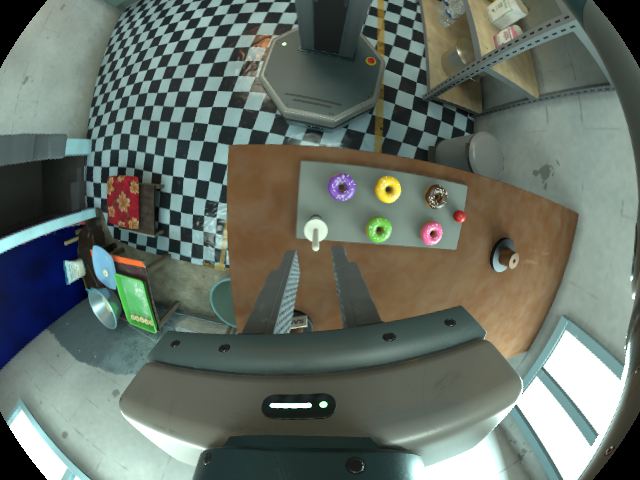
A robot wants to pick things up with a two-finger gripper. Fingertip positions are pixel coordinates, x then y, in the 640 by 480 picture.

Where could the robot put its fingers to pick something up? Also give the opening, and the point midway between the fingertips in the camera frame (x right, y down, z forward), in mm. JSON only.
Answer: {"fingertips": [[365, 241], [389, 213]], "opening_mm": 68, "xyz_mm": [104, -22, 387]}

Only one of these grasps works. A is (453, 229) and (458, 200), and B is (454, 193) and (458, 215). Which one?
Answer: A

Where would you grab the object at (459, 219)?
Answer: [[453, 225], [459, 204]]

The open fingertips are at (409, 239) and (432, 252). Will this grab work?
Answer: No

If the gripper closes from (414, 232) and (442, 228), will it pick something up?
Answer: Yes

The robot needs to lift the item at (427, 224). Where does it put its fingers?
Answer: [[421, 246], [436, 216]]

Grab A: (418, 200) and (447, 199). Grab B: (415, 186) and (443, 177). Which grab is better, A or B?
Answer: A

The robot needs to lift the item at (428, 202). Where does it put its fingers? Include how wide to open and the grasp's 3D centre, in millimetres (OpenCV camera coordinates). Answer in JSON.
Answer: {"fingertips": [[430, 213], [435, 178]], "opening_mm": 67, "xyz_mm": [215, -83, 371]}

